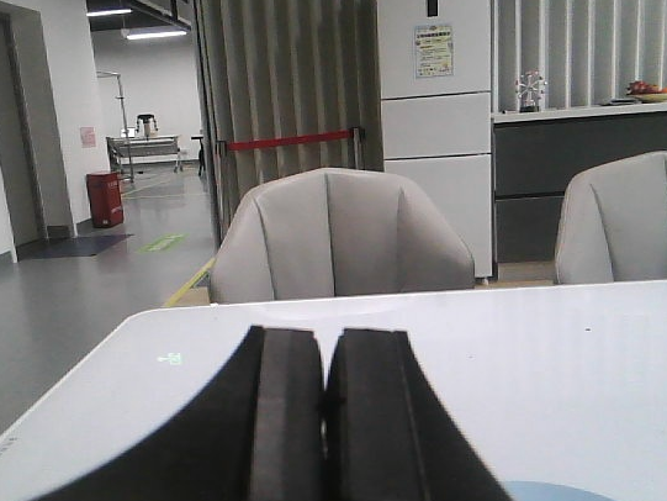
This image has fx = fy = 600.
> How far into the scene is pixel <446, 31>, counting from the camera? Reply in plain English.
I'd estimate 314.4 cm.
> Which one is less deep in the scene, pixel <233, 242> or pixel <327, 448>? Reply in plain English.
The nearer one is pixel <327, 448>.
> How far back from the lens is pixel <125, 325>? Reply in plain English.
Depth: 87.6 cm.
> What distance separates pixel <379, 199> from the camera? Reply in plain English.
Depth: 120.3 cm.
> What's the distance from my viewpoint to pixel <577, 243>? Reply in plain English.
Its depth is about 103.3 cm.
